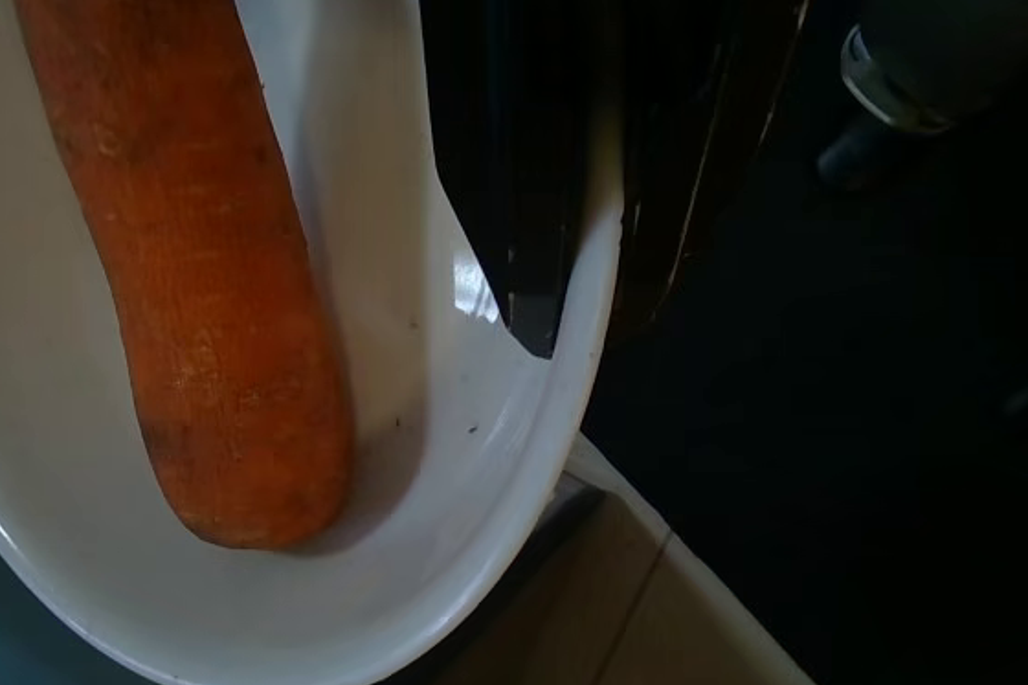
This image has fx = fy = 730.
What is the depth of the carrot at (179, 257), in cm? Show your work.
Physical span ~ 3.2 cm
Edges: (108, 279), (300, 221)
Span in pixels = sqrt((300 - 108)**2 + (279 - 221)**2) = 201 px
Distance = focal length * physical span / span in pixels = 730 * 3.2 / 201 = 11.6 cm
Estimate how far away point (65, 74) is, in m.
0.107
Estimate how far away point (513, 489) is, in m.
0.077
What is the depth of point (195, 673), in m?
0.106
